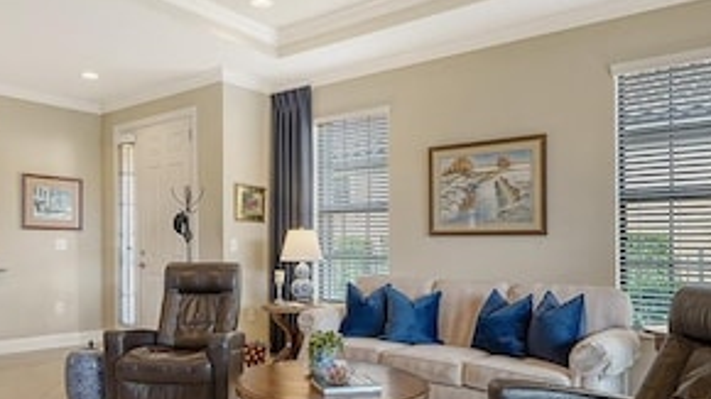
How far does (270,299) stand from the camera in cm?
600

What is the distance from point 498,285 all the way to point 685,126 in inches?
59.8

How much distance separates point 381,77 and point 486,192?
144cm

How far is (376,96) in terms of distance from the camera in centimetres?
556

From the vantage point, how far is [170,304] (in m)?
4.36

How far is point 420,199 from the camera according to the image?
5.23 meters

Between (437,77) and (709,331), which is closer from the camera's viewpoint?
(709,331)

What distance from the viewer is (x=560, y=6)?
441 centimetres

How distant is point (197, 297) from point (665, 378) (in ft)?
9.82

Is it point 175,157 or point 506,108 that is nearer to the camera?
point 506,108

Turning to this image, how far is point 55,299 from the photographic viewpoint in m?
6.50

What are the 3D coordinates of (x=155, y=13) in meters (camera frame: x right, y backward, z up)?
(-1.41, -4.31, 1.29)

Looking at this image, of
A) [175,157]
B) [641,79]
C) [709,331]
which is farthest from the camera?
[175,157]

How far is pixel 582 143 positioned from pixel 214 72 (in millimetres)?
3210

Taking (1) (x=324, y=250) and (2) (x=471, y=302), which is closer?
(2) (x=471, y=302)

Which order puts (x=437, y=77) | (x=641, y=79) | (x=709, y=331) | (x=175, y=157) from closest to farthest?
(x=709, y=331) < (x=641, y=79) < (x=437, y=77) < (x=175, y=157)

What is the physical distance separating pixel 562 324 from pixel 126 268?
490 cm

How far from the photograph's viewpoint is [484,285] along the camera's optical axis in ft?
14.7

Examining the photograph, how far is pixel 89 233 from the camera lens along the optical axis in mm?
6863

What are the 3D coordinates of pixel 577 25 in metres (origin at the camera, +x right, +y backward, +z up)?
(1.48, -4.54, 1.17)

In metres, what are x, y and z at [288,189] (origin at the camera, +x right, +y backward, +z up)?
(-0.67, -5.89, 0.08)

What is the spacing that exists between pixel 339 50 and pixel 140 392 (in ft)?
10.2

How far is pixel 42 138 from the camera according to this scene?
6440 mm
